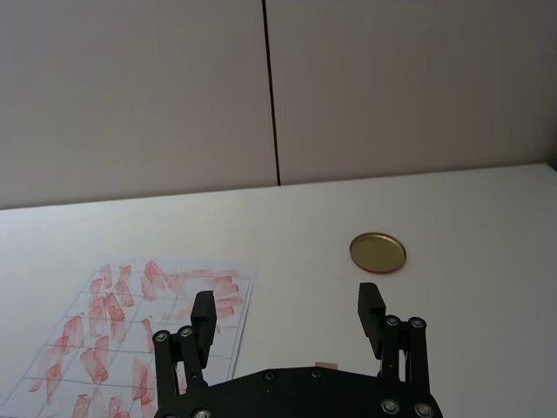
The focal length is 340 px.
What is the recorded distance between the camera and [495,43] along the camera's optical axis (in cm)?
41.8

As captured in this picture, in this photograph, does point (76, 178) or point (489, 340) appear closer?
point (489, 340)

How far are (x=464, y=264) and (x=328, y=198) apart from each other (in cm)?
19.1

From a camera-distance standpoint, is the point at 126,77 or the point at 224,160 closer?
the point at 126,77

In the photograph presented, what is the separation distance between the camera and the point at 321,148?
1.661ft

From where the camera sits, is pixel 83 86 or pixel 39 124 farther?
pixel 39 124

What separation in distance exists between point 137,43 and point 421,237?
16.47 inches

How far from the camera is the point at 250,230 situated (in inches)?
17.73

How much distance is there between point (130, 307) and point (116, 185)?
0.240 m

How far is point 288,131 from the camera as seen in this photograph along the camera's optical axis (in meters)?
0.488

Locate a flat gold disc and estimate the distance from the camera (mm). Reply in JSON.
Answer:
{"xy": [377, 252], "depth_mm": 404}

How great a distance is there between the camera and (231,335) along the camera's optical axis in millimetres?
336

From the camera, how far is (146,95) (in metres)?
0.450

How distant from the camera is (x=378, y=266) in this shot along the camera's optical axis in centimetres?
39.0

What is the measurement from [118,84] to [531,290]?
0.538 m

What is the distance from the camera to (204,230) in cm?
45.6

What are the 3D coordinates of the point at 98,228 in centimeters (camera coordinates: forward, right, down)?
(47.5, -24.8, 2.8)

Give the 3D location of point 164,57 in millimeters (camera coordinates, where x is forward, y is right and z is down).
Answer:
(422, -139, -187)
